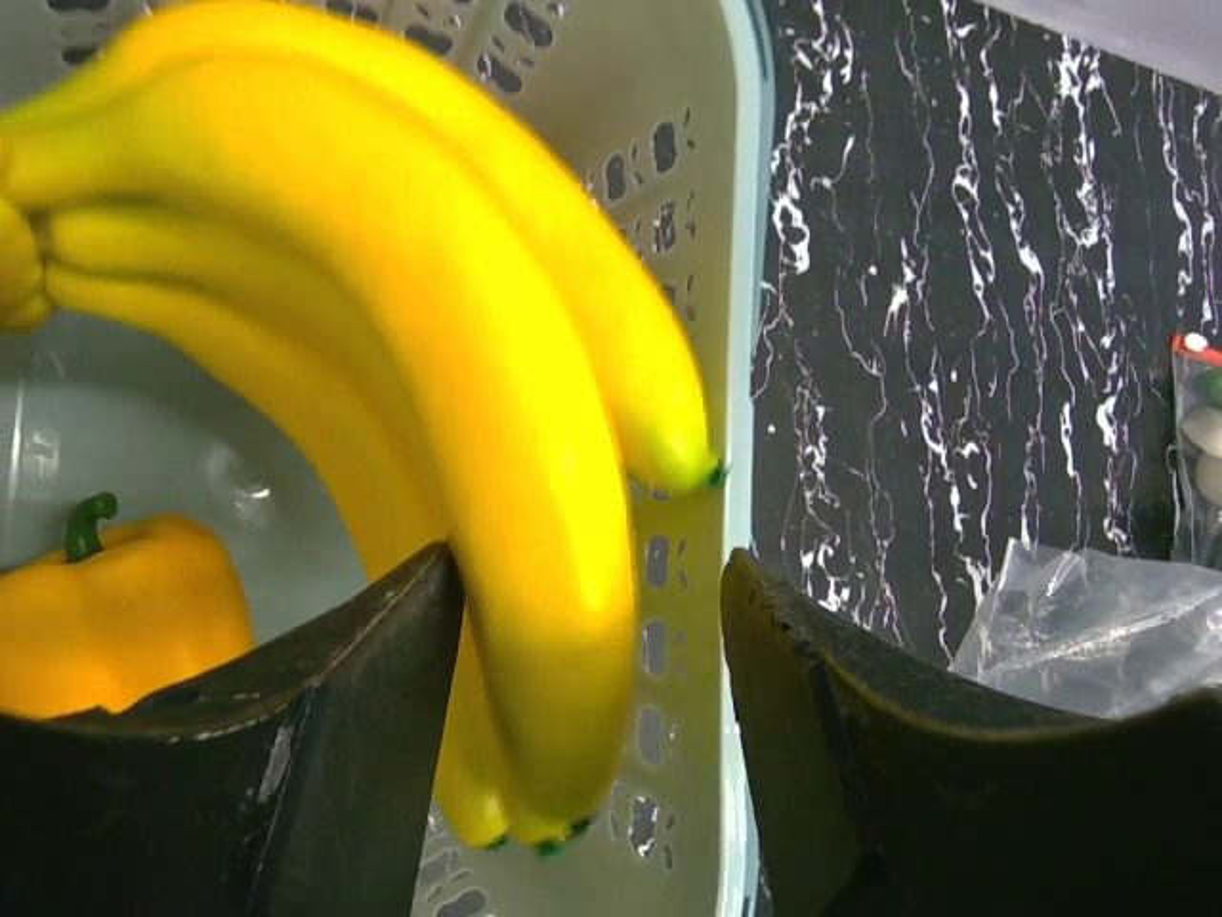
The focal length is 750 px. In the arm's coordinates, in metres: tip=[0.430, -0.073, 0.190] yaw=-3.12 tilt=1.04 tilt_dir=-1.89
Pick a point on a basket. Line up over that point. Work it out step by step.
Basket: pixel (646, 90)
Where the gripper would land: (588, 558)
Error right in the picture ≈ 0.032 m
Error up in the picture ≈ 0.122 m
Picture right, in the arm's axes = (cos(yaw), sin(yaw)) = (cos(-3.12), sin(-3.12)) = (-1.000, -0.022)
Picture up, in the arm's axes = (-sin(yaw), cos(yaw)) = (0.022, -1.000)
Move = error right × picture right + error up × picture up = 0.032 × (-1.000, -0.022) + 0.122 × (0.022, -1.000) = (-0.029, -0.123) m
Target = tip + move = (0.430, -0.073) + (-0.029, -0.123) = (0.401, -0.196) m
Length of the move = √((-0.029)² + (-0.123)²) = 0.126 m
Lined up before moving (within 0.02 m)? 0.126 ≥ 0.02, so no
